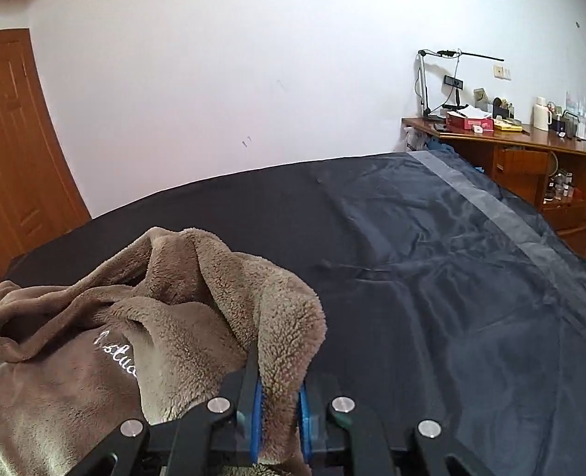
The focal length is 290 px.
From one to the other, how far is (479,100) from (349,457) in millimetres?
2031

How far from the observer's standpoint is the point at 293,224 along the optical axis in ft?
1.182

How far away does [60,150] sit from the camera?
4.752 feet

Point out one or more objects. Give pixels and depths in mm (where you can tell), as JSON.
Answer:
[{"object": "wooden desk", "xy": [516, 146]}, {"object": "black sheet-covered bed", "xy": [447, 285], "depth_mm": 233}, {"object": "white lettering", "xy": [117, 355]}, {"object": "brown fleece sweatshirt", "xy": [66, 378]}]

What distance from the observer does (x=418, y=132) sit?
1407 millimetres

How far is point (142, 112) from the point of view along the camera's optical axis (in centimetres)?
140.9

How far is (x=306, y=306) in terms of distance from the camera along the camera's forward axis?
10.4 cm

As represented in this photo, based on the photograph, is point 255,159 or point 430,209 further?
point 255,159

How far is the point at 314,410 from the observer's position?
0.072m

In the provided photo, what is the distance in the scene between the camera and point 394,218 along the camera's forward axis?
1.126ft

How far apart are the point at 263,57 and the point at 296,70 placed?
7.67 inches

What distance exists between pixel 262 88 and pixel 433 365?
1.571 m

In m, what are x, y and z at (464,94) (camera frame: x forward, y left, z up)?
(1.396, -1.073, 0.947)

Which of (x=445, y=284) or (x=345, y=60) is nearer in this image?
(x=445, y=284)

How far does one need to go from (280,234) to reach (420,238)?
6.51 inches

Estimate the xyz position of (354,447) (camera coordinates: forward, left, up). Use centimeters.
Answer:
(5.5, -1.6, -5.1)

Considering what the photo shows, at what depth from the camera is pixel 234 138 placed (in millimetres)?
1563

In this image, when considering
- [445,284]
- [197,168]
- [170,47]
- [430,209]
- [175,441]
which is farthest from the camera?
[197,168]
